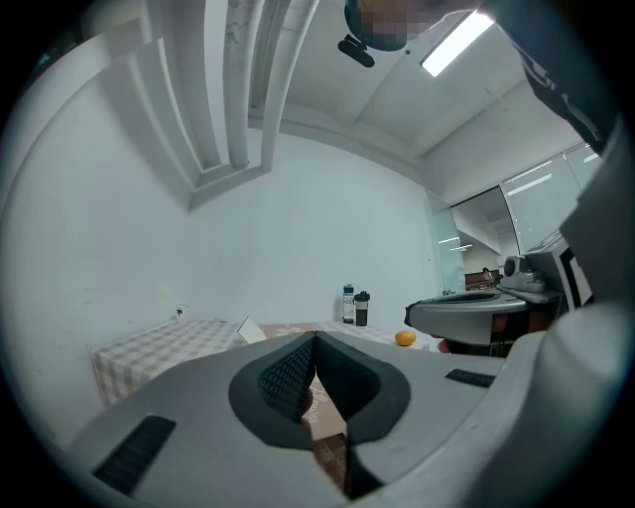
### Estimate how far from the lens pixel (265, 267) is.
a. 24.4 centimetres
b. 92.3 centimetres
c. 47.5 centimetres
b

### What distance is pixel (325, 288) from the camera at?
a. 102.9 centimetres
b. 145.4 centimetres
a

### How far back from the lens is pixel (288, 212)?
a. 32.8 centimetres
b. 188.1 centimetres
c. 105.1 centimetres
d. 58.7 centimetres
c

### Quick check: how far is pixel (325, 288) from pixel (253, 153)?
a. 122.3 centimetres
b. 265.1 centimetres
a

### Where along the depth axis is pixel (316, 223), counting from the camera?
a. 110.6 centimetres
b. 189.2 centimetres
a

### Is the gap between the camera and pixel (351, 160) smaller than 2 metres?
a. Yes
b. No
a

